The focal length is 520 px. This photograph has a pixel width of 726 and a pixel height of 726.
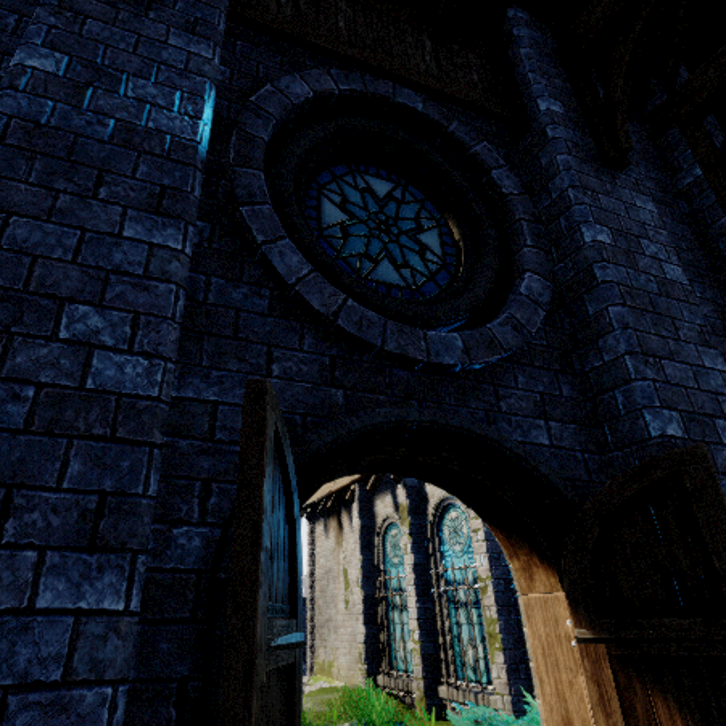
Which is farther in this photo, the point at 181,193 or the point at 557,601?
the point at 557,601

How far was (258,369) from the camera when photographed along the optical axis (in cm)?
270

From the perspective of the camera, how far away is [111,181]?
230 centimetres

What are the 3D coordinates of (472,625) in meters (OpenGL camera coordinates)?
(2.25, -5.55, -11.87)

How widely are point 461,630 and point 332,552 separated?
8.02 metres

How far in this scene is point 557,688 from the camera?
306 cm

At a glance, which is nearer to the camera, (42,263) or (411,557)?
(42,263)

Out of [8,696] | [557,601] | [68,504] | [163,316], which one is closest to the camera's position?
[8,696]

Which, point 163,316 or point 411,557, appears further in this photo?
point 411,557

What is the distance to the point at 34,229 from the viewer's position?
204cm

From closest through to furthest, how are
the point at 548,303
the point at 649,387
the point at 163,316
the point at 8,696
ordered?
the point at 8,696 < the point at 163,316 < the point at 649,387 < the point at 548,303

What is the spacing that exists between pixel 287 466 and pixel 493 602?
10.3 meters

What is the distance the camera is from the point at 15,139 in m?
2.16

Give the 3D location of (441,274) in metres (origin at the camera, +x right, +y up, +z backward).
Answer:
(0.58, 0.70, -3.98)

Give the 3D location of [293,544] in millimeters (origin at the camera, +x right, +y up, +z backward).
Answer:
(-312, -772, -2274)

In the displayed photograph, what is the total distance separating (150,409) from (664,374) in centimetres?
322

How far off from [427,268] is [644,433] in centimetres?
177

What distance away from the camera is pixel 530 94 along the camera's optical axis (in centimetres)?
478

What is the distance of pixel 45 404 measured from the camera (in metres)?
1.81

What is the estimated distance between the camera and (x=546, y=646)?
316cm

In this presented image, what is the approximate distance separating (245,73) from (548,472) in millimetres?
3427

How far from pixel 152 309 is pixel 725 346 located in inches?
184

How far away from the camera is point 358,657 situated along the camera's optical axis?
1658 cm
